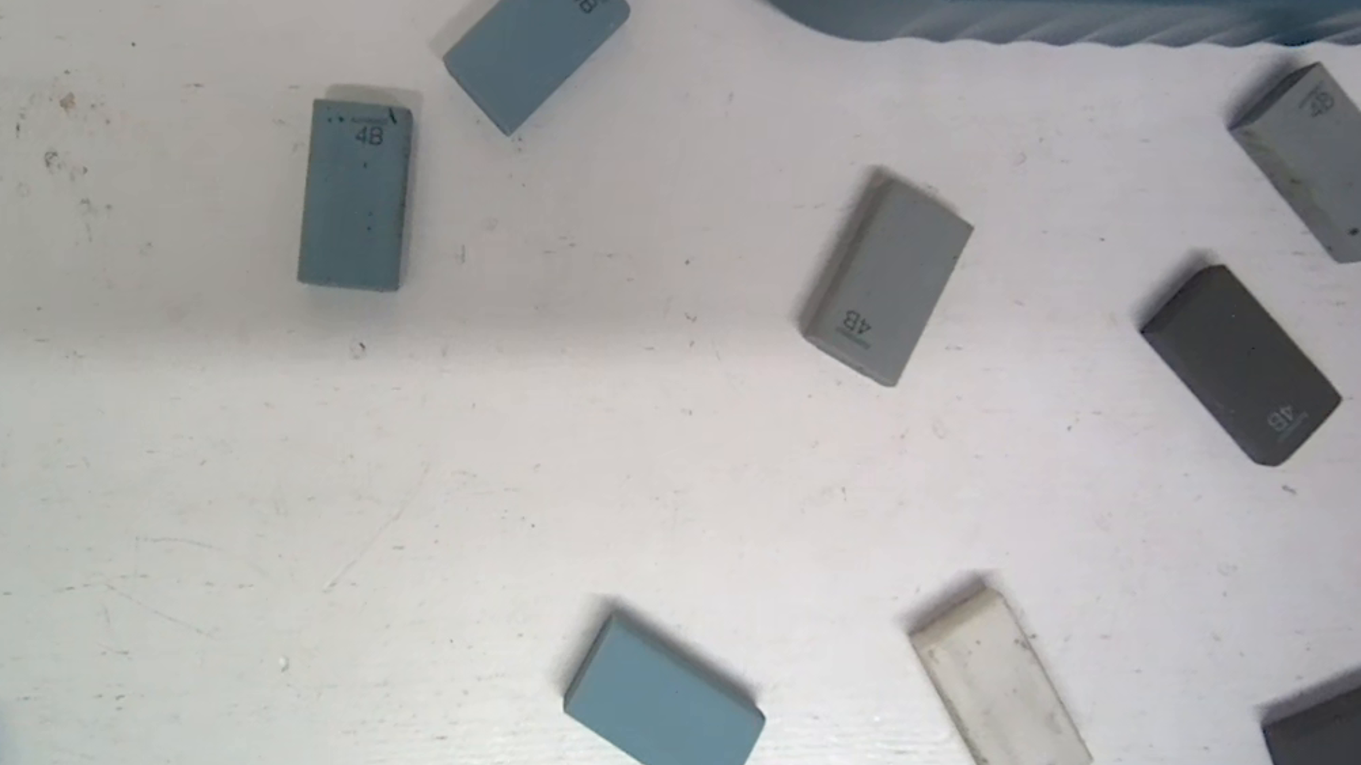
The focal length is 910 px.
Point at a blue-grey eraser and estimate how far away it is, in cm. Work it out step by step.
Pixel: (648, 700)
Edge pixels: (587, 659), (744, 763)
Size in pixels = √((744 − 587)² + (763 − 659)²) = 188 px
Physical size ≈ 4.5 cm
Distance = focal length × physical size ÷ size in pixels = 910 × 4.5 ÷ 188 = 21.8 cm
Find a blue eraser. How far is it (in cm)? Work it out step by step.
Pixel: (512, 60)
Edge pixels: (501, 0), (573, 72)
Size in pixels = √((573 − 501)² + (72 − 0)²) = 102 px
Physical size ≈ 2.5 cm
Distance = focal length × physical size ÷ size in pixels = 910 × 2.5 ÷ 102 = 22.3 cm
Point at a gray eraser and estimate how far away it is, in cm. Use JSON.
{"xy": [1310, 139], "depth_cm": 23.7}
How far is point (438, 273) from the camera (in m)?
0.24
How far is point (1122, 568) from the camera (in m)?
0.24
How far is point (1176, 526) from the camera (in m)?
0.24
